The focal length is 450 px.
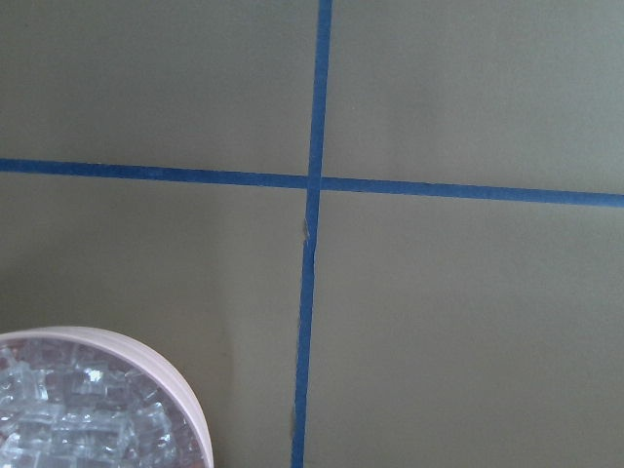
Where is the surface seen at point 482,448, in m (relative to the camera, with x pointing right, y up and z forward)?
(0.141, -0.179, 0.373)

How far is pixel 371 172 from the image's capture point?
350mm

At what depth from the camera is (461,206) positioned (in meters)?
0.355

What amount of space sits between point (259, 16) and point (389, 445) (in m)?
0.354

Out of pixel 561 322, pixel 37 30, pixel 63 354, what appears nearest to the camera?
pixel 63 354

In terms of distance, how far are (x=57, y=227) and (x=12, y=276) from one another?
5.2 centimetres

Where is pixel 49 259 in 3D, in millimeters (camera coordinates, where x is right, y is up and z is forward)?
(-203, -21, 346)

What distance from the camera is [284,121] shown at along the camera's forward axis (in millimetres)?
344

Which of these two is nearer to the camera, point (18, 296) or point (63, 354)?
point (63, 354)

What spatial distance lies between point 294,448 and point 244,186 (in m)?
0.216

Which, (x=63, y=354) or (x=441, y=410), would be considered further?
(x=441, y=410)

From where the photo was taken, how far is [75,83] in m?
0.336

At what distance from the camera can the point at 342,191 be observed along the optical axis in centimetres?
35.1

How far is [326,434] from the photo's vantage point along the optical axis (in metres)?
0.367

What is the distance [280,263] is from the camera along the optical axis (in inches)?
13.92

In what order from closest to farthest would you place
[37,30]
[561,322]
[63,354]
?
[63,354]
[37,30]
[561,322]

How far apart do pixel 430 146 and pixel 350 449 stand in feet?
0.832

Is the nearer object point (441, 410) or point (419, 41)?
point (419, 41)

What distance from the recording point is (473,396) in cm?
36.9

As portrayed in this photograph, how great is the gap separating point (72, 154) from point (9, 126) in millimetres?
51

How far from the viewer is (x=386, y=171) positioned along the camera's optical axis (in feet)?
1.150

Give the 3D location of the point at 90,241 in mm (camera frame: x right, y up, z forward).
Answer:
(-171, -7, 346)

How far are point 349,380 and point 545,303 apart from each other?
0.171 m
